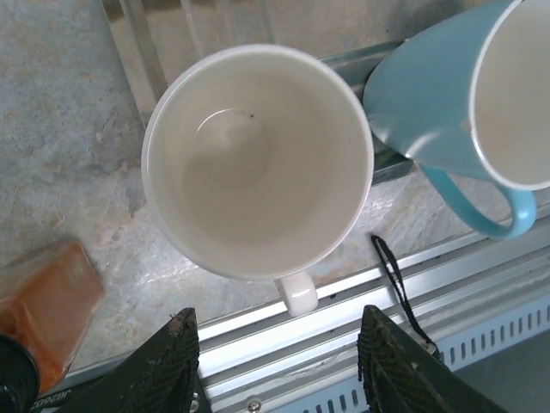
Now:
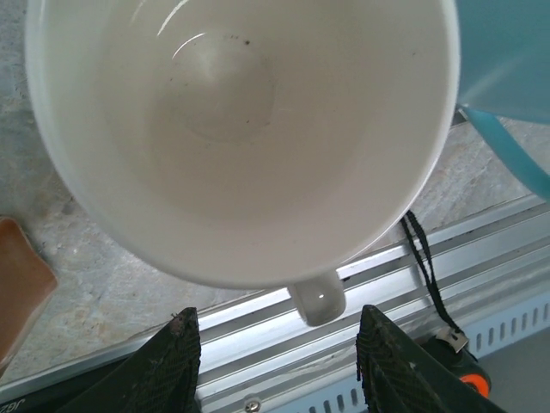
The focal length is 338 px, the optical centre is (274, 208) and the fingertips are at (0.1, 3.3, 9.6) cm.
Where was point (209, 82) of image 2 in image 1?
[224, 143]
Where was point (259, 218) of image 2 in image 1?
[257, 239]
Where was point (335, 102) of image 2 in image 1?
[310, 162]
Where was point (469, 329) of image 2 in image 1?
[442, 343]
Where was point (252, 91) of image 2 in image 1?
[255, 149]
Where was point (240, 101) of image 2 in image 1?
[246, 157]
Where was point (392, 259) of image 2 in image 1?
[370, 279]
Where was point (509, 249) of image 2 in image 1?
[472, 272]
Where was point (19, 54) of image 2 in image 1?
[93, 126]
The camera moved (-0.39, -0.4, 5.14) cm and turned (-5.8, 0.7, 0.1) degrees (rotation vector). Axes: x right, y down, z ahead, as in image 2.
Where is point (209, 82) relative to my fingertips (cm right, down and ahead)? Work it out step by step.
Same point in image 1: (224, 143)
Lens distortion: small
Without the rotation = (224, 143) rotated by (5.8, -0.7, -0.1) degrees = (218, 107)
Disparity in y = 107 - 82 = 25 px
Pixels from centre = 107 - 208 = -101 px
Depth = (focal length × move down - pixels from centre × move ahead) / disparity = (338 × (-0.4) - (-101) × 5.14) / 25 = (-135.2 - (-519.14)) / 25 = 383.94 / 25 = 15.4 cm
Right of the camera = (x - centre x) × depth / focal length = (209 - 274) × 15.4 / 338 = -3.0 cm
Down from the camera = (y - centre y) × depth / focal length = (82 - 208) × 15.4 / 338 = -5.7 cm
Offset = (right, down, depth) - fingertips = (-3.0, -5.7, 15.4) - (0.1, 3.3, 9.6) = (-3.1, -9.0, 5.8) cm
Between the fingers? no
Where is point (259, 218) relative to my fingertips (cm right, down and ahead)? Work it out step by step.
Same point in image 1: (257, 239)
Lens distortion: small
Without the rotation = (257, 239) rotated by (5.8, -0.7, -0.1) degrees = (253, 205)
Disparity in y = 205 - 218 = -13 px
Pixels from centre = 205 - 208 = -3 px
Depth = (focal length × move down - pixels from centre × move ahead) / disparity = (338 × (-0.4) - (-3) × 5.14) / (-13) = (-135.2 - (-15.42)) / (-13) = -119.78 / (-13) = 9.2 cm
Right of the camera = (x - centre x) × depth / focal length = (259 - 274) × 9.2 / 338 = -0.4 cm
Down from the camera = (y - centre y) × depth / focal length = (218 - 208) × 9.2 / 338 = 0.3 cm
Offset = (right, down, depth) - fingertips = (-0.4, 0.3, 9.2) - (0.1, 3.3, 9.6) = (-0.5, -3.0, -0.4) cm
Between the fingers? no
